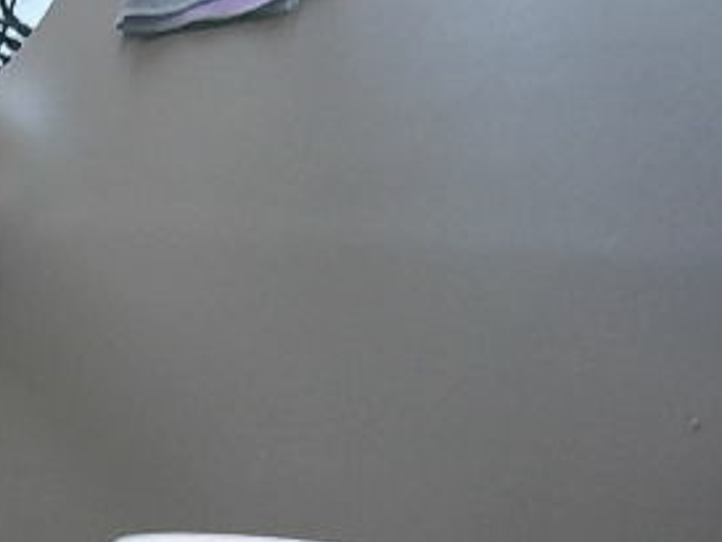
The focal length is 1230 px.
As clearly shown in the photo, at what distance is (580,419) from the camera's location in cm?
48.1

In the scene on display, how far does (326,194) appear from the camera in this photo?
1.974ft

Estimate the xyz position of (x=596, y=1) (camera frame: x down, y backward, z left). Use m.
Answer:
(-0.133, -0.627, -0.114)

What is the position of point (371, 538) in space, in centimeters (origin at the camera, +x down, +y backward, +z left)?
(10.1, -47.4, -0.4)

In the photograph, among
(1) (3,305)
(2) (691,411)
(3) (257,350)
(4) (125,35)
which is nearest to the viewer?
(2) (691,411)

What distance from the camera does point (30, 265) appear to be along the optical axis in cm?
63.8

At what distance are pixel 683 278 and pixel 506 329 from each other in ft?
0.231

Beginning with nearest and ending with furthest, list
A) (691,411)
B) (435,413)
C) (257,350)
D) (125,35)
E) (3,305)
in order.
(691,411)
(435,413)
(257,350)
(3,305)
(125,35)

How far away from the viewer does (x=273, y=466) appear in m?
0.508

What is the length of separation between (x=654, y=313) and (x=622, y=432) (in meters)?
0.055

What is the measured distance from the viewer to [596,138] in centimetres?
56.9

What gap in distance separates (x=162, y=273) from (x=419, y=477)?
0.185 meters

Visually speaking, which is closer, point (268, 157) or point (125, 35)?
point (268, 157)

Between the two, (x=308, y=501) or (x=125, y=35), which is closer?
(x=308, y=501)

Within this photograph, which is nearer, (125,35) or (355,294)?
(355,294)

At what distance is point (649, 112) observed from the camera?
57.0 centimetres

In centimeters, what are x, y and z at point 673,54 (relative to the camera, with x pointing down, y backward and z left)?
(-9.9, -58.8, -14.0)

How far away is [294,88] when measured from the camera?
0.661 metres

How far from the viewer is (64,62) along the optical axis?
75.0 centimetres

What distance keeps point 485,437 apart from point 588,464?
1.60 inches

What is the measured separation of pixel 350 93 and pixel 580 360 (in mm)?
213

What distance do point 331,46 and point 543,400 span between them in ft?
0.870

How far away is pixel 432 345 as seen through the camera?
1.718 feet
